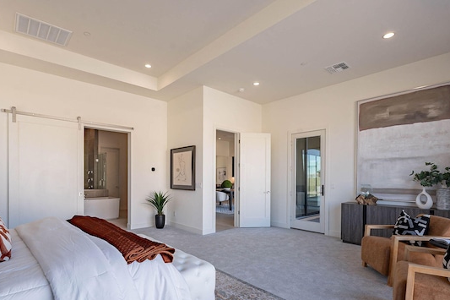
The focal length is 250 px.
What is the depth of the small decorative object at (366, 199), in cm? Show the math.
Endpoints: (355, 199), (378, 199)
Actual size: about 39.1 cm
Apparent size = 378 - 355 = 23 px
Distance = focal length * actual size / apparent size = 250 * 39.1 / 23 = 425.0 cm
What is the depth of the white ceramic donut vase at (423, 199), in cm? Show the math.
Endpoints: (424, 187), (424, 209)
Actual size: about 33.6 cm
Apparent size = 209 - 187 = 22 px
Distance = focal length * actual size / apparent size = 250 * 33.6 / 22 = 381.8 cm
